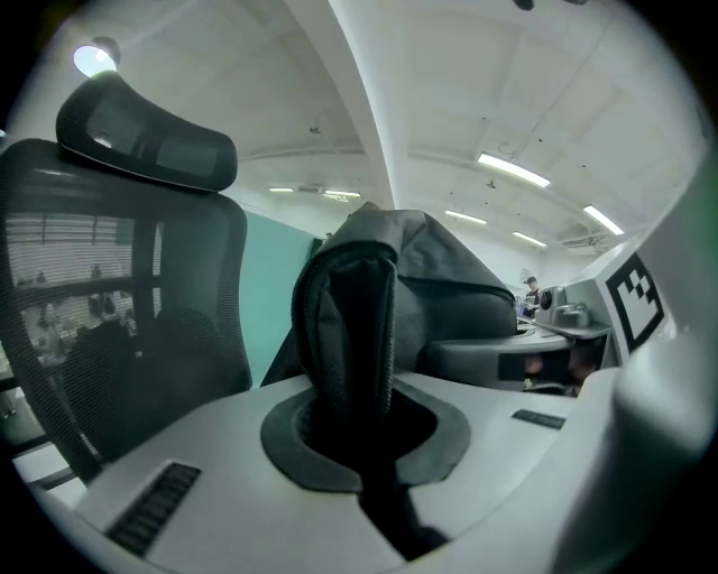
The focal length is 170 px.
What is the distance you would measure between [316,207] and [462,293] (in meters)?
6.596

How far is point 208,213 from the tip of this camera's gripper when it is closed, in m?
0.401

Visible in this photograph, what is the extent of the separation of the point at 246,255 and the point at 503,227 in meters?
6.845

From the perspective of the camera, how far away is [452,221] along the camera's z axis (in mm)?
5245

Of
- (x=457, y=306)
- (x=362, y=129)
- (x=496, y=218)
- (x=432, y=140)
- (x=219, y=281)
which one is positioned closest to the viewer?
(x=457, y=306)

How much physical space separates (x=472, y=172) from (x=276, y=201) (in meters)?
6.366

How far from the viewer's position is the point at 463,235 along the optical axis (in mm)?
5246

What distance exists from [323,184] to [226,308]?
6010 millimetres

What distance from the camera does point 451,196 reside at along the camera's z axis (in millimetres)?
4177

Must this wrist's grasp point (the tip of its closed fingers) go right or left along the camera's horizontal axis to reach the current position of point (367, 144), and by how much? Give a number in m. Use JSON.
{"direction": "right", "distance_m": 0.098}

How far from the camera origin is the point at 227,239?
1.047 feet

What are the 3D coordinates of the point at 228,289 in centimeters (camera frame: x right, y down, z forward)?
(-29.3, 1.3, 33.1)

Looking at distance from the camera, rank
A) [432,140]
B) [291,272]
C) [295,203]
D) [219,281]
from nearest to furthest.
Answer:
[219,281]
[291,272]
[432,140]
[295,203]

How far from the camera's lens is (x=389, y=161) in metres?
1.956

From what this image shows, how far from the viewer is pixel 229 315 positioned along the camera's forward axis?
0.331 m

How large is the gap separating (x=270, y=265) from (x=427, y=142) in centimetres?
367.6

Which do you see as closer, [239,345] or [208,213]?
[208,213]

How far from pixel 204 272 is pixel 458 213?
19.517 feet

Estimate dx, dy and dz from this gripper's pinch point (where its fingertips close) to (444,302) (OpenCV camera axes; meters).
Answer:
(0.064, -0.039, 0.019)

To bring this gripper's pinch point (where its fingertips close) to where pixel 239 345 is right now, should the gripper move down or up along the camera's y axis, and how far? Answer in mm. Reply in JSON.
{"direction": "down", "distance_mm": 95}

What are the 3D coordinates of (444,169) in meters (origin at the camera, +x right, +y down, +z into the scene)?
(1.991, -2.617, 3.182)

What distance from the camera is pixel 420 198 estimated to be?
486.8cm

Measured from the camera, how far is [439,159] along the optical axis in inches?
115.21

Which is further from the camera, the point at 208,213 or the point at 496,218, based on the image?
the point at 496,218

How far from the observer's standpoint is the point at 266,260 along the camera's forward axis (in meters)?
0.579

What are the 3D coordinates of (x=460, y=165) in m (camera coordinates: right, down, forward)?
(2.205, -2.554, 2.857)

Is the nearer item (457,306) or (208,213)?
(457,306)
